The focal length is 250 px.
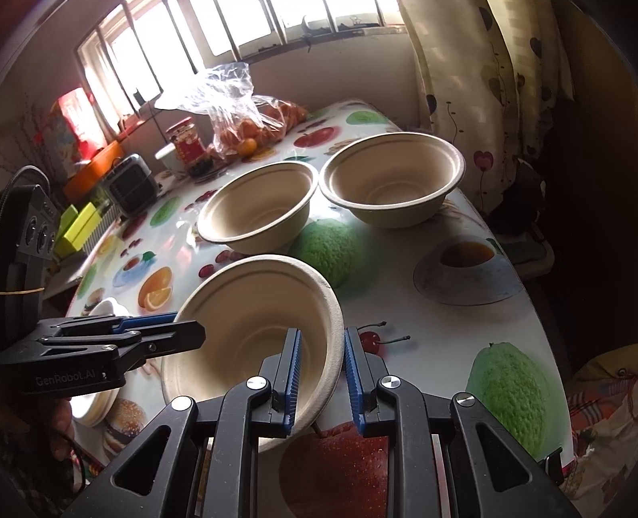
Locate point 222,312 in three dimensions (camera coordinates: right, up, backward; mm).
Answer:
(-74, -41, -176)

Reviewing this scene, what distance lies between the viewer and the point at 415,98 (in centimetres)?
57.9

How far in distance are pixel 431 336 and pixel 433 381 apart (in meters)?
0.03

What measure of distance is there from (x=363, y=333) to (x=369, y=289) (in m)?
0.04

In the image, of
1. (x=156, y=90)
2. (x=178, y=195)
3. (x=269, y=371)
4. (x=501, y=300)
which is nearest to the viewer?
(x=269, y=371)

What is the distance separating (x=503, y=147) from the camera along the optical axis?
1.096ft

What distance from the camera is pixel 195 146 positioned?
0.45 m

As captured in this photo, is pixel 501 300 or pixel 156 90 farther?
pixel 156 90

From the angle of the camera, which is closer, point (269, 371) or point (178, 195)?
point (269, 371)

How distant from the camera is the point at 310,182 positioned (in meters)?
0.23

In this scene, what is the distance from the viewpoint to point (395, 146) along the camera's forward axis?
234 millimetres

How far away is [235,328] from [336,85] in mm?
678

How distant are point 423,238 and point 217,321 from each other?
0.597 ft

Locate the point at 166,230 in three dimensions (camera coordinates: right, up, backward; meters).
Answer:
(-0.260, 0.052, -0.361)

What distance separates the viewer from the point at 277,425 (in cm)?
6.2

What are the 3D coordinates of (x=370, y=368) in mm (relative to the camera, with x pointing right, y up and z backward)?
(20, -42, -86)

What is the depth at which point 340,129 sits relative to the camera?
0.42 m

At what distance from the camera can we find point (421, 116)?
605 mm

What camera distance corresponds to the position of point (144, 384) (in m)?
0.18

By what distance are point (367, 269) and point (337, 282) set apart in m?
0.03

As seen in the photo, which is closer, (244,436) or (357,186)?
(244,436)

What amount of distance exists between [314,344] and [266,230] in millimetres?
94

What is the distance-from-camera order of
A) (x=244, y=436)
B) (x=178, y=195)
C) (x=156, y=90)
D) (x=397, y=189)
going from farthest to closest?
(x=156, y=90) → (x=178, y=195) → (x=397, y=189) → (x=244, y=436)
